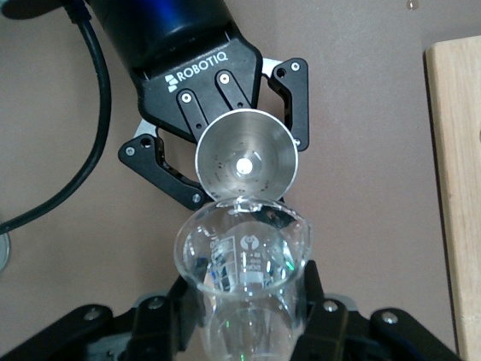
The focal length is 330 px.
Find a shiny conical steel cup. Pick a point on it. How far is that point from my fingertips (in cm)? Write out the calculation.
Where the fingertips would meet: pixel (253, 277), depth ~ 16.4 cm
Shiny conical steel cup: pixel (245, 153), depth ~ 16.8 cm
Ahead = object depth - fingertip depth = 16.8 - 16.4 = 0.4 cm
Right of the fingertips ~ -0.4 cm
Down from the fingertips ~ -6.1 cm
Straight-line distance = sqrt(ahead**2 + right**2 + down**2) = sqrt(0.4**2 + (-0.4)**2 + (-6.1)**2) = 6.1 cm
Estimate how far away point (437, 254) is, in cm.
29.4
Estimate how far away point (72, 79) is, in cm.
30.2
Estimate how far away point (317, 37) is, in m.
0.287
